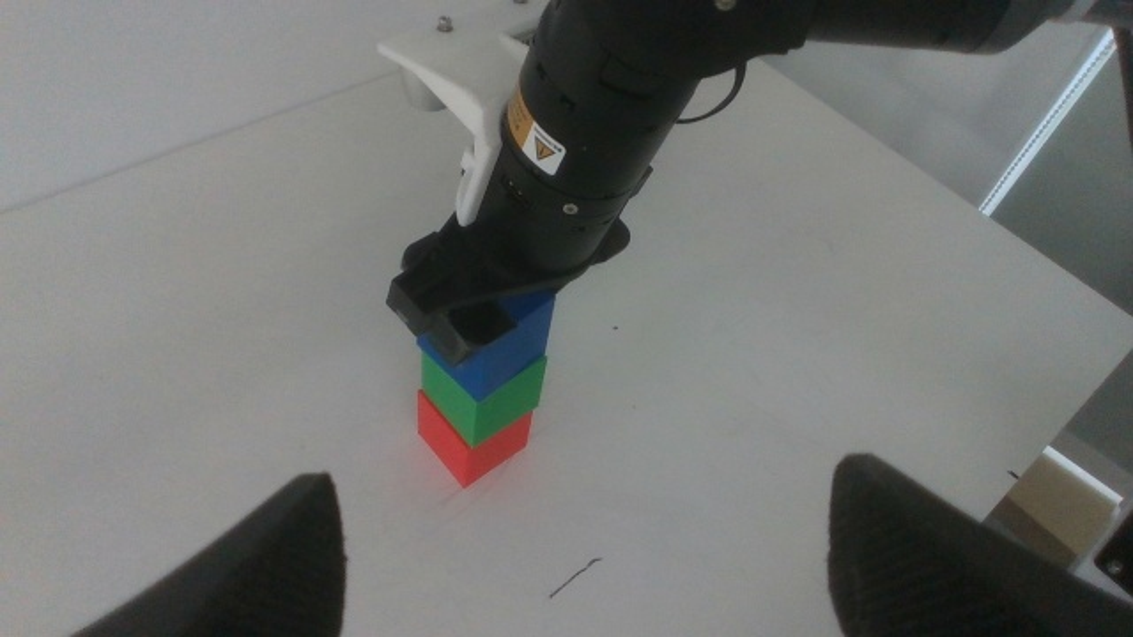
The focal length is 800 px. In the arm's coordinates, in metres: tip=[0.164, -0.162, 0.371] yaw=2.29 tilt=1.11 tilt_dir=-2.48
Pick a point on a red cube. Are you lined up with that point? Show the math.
Red cube: at (494, 452)
Spot straight below the gripper: below the image
Offset right in the image ~ -0.015 m
Offset up in the image ~ 0.206 m
Image right, in the arm's axes = (cos(yaw), sin(yaw)) = (cos(2.29), sin(2.29)) = (-0.659, 0.752)
Image up, in the arm's axes = (-sin(yaw), cos(yaw)) = (-0.752, -0.659)
Move = offset right * image right + offset up * image up = -0.015 * (-0.659, 0.752) + 0.206 * (-0.752, -0.659) = (-0.145, -0.147) m
New position = tip + move = (0.164, -0.162) + (-0.145, -0.147) = (0.019, -0.309) m
Length of the move = sqrt((-0.145)**2 + (-0.147)**2) = 0.206 m
Lined up (within 0.02 m)? 0.206 >= 0.02, so no
